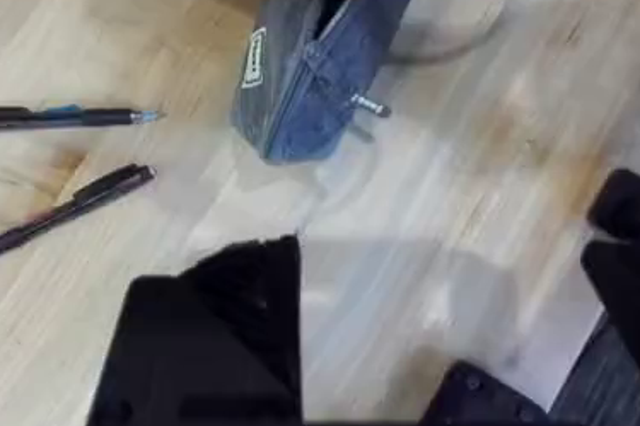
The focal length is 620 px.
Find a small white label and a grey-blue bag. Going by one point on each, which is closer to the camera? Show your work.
Small white label: pixel (256, 55), depth ~ 39.3 cm
Grey-blue bag: pixel (290, 70), depth ~ 34.8 cm
Depths: 34.8 < 39.3
Closer: grey-blue bag
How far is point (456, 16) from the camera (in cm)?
45.1
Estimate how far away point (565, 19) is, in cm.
45.4
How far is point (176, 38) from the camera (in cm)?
44.2
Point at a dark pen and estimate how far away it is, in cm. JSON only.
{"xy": [127, 179], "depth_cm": 41.9}
